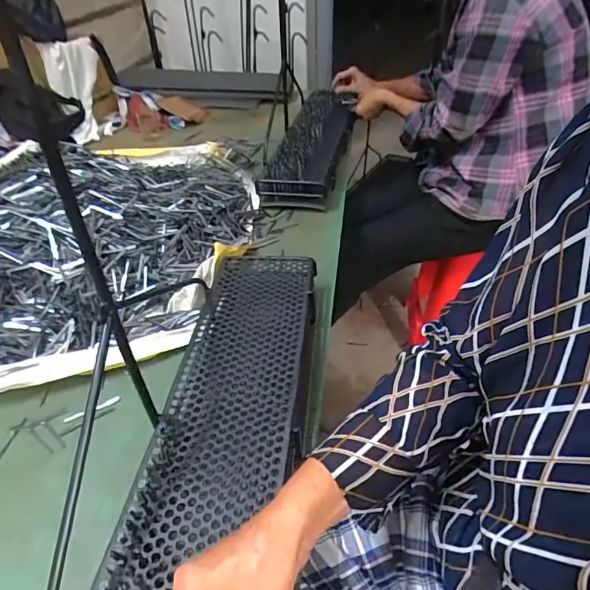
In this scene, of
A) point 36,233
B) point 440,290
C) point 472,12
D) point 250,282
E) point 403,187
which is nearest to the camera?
point 250,282

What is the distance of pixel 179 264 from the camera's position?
0.75 m

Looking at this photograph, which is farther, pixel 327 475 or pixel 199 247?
pixel 199 247

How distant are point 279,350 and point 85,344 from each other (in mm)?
306

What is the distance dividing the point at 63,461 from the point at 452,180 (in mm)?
953

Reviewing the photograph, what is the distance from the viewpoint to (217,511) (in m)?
0.39

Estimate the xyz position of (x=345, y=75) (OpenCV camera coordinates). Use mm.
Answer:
(146, -635, 1260)

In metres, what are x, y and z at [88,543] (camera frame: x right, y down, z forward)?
(-0.210, 0.253, 0.444)

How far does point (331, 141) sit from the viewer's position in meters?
1.07

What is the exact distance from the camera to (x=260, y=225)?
895 mm

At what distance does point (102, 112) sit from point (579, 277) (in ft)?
4.92

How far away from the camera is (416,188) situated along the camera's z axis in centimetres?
112.6

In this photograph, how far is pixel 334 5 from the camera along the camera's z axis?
2.10 meters

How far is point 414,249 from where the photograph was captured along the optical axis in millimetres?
1053

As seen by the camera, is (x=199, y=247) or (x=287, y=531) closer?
(x=287, y=531)

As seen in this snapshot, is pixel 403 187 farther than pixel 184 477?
Yes

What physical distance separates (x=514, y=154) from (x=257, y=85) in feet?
3.05

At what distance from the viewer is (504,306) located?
1.024 ft

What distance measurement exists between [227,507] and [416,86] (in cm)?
125.0

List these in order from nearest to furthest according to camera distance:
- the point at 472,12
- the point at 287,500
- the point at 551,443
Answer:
the point at 551,443 < the point at 287,500 < the point at 472,12

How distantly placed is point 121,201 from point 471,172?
758 mm

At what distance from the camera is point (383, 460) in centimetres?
34.2

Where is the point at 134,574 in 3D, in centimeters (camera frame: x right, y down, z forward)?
(-13.0, 22.6, 35.1)
